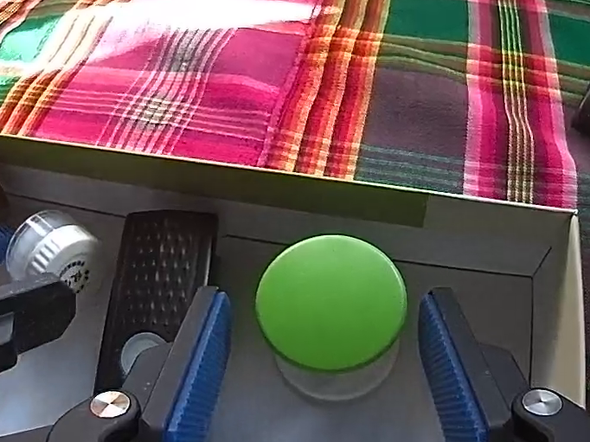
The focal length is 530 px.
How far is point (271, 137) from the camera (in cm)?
18.6
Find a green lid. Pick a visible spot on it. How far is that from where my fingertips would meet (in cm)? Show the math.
Where the fingertips would meet: pixel (324, 314), depth ≈ 12.9 cm
Green lid: pixel (330, 303), depth ≈ 11.2 cm
Ahead = object depth − fingertip depth = 11.2 − 12.9 = -1.7 cm
Right of the fingertips ≈ 0.1 cm
Down from the fingertips ≈ -0.7 cm
Distance = √(ahead² + right² + down²) = √((-1.7)² + 0.1² + (-0.7)²) = 1.8 cm
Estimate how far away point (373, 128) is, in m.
0.186
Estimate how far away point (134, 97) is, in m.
0.201
